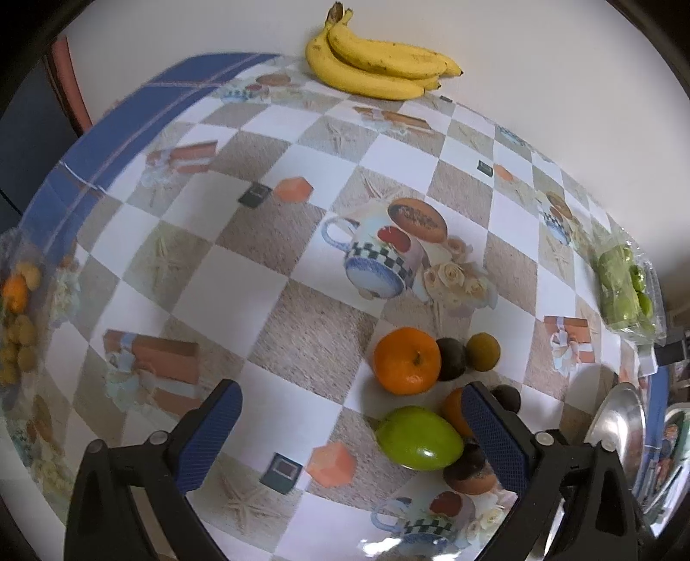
in the picture how much farther away the spot at (400, 122) is than the spot at (572, 329)
[inches]
Answer: 2.0 inches
How far off is the spot at (308, 199) from whoever took this picture in inches?
Answer: 7.7 inches
Give me the range from the camera to the spot at (490, 272). [inches]
Answer: 7.8 inches
What's the depth to the spot at (262, 348) in inches?
Answer: 6.2 inches
How far off is the spot at (351, 248) from whoever took this picture in inches?
Answer: 7.3 inches
